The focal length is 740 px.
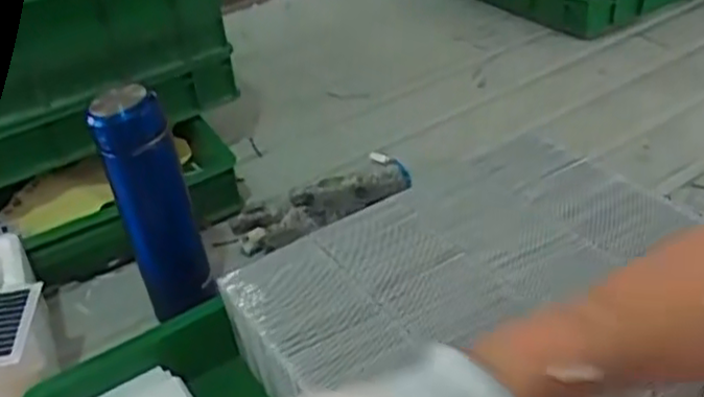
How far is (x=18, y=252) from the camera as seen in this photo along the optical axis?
0.679 metres

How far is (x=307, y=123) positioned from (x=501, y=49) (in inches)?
12.75

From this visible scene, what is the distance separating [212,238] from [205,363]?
212 mm

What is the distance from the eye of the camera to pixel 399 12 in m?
1.252

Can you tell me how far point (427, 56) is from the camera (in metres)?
1.202

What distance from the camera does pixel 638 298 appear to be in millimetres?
333

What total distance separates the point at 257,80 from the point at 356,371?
62.5 centimetres

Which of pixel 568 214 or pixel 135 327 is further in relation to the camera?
pixel 135 327

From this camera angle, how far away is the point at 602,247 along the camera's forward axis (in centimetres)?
59.2

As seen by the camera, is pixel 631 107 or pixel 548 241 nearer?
pixel 548 241

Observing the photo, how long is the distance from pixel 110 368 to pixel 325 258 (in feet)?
0.634

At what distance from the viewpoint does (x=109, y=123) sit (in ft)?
1.961

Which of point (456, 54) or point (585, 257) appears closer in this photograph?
point (585, 257)

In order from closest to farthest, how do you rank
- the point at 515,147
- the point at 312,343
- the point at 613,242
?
1. the point at 312,343
2. the point at 613,242
3. the point at 515,147

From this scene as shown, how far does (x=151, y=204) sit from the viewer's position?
0.645 meters

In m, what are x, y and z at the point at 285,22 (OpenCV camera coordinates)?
(-0.114, -0.303, 1.276)

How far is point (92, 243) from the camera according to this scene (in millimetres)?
787

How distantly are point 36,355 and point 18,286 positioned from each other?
7.8cm

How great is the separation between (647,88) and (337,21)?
0.518 m

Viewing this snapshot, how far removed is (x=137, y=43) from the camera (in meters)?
0.829

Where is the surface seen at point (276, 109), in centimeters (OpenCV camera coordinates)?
(-10.9, -12.8, 106.5)

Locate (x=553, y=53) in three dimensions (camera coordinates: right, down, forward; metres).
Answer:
(0.295, -0.212, 1.084)

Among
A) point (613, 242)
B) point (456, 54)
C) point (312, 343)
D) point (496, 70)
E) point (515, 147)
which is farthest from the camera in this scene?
point (456, 54)
